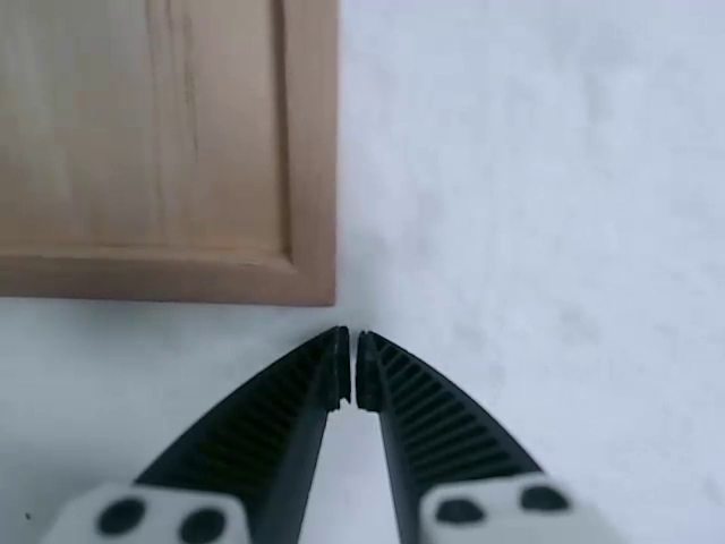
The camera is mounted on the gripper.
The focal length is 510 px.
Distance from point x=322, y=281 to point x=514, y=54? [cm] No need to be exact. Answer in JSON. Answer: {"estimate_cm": 6}
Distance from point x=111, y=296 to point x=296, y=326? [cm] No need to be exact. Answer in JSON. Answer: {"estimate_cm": 4}
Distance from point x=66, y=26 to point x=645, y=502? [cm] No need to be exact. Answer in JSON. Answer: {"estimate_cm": 18}
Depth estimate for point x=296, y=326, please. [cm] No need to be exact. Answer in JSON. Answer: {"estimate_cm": 13}
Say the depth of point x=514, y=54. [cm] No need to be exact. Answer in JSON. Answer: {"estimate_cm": 10}
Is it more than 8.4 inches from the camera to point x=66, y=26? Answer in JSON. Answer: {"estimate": false}
